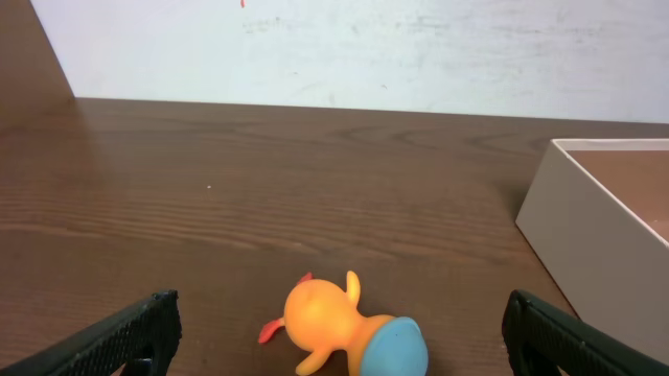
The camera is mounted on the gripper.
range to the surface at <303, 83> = 23 inches
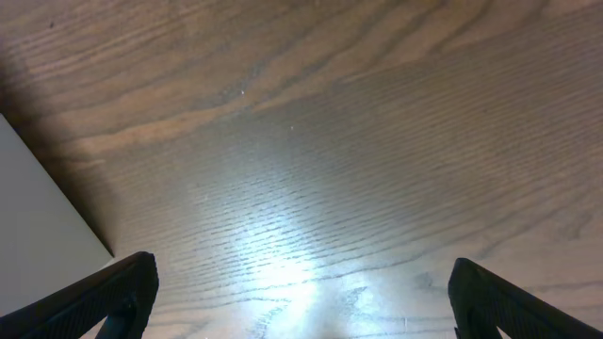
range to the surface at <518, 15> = 8 inches
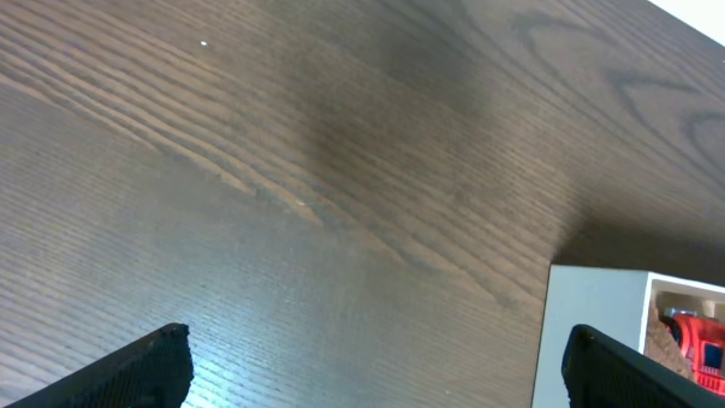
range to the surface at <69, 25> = 12 inches
